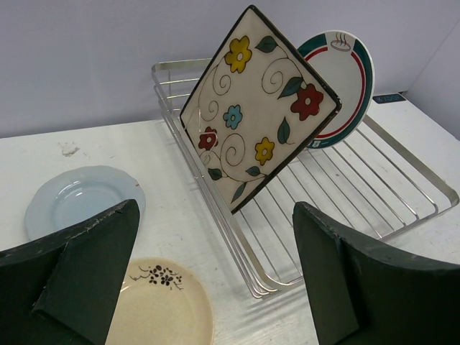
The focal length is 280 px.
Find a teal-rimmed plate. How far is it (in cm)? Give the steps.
Pixel: (339, 57)
Edge pixels: (333, 31), (344, 138)
Apparent size = √((344 - 333)² + (138 - 31)²) = 108 px
True size ≈ 17.8 cm
Distance = focal length × true size / apparent size = 280 × 17.8 / 108 = 46.1 cm
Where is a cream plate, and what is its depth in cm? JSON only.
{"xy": [163, 307], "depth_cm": 32.7}
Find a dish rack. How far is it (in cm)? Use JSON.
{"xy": [364, 181], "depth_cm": 52.4}
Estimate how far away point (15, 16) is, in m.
0.357
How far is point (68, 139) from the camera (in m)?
0.478
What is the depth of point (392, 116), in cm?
69.6
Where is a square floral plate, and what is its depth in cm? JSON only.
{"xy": [257, 104], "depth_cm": 36.9}
